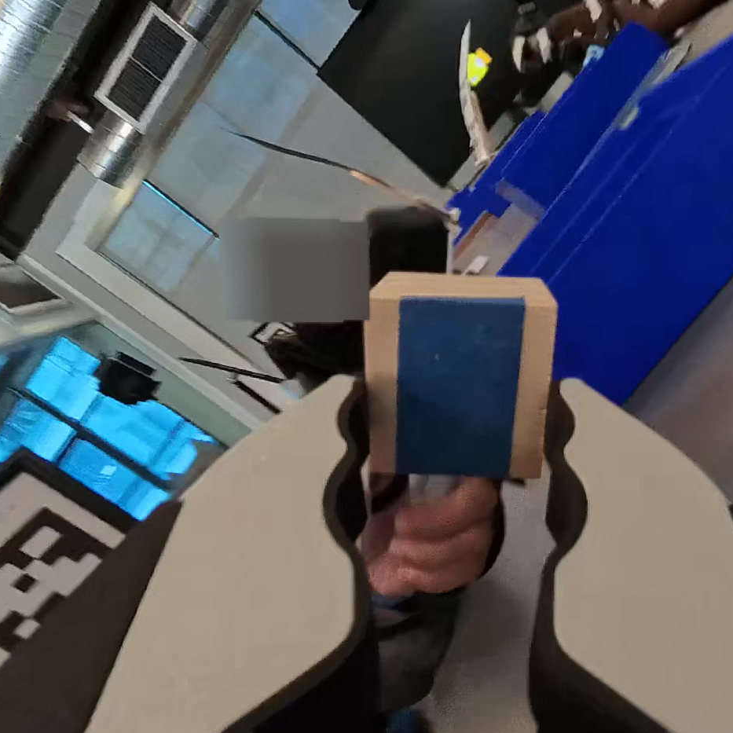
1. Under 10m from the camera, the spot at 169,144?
Yes
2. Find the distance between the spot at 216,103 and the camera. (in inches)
208.5in
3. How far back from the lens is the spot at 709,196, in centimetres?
40.2cm
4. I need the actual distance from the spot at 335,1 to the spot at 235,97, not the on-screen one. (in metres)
1.017m
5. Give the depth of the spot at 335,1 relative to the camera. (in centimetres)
504.1cm
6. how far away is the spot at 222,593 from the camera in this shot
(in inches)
3.1in
